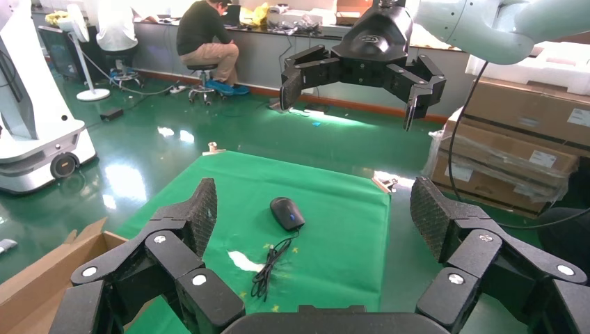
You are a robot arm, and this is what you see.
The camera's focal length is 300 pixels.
Input: How far back from the point at x=465, y=186 is the point at x=314, y=156 along the optical axis? Answer in a sentence.
Output: Along the optical axis, the point at x=314, y=156 is offset behind the point at x=465, y=186 by 1.6 feet.
Input: Is it the point at x=60, y=213 or the point at x=315, y=263 that's farther from the camera? Answer in a sentence.
Output: As for the point at x=60, y=213 and the point at x=315, y=263, the farther away is the point at x=60, y=213.
Input: I need to know if the point at x=270, y=24 is closer than 4.9 feet to the camera. Reply YES or NO.
Output: NO.
Input: What's the length of the vector from the point at x=70, y=186 to the point at x=270, y=24? Answer in a sentence.
Output: The distance of the point at x=70, y=186 from the point at x=270, y=24 is about 8.9 feet.
Input: Report the depth value at the point at x=70, y=186. Answer in a sentence.
Output: From the lens, the point at x=70, y=186 is about 7.1 feet away.
Input: Depth reading at the point at x=99, y=72? Answer in a sentence.
Output: The point at x=99, y=72 has a depth from the camera of 12.9 feet.
Input: If I drew a straight line from the point at x=465, y=186 to the point at x=315, y=263, how long would it be? Answer in a sentence.
Output: Taking depth into account, the point at x=465, y=186 and the point at x=315, y=263 are 6.6 feet apart.
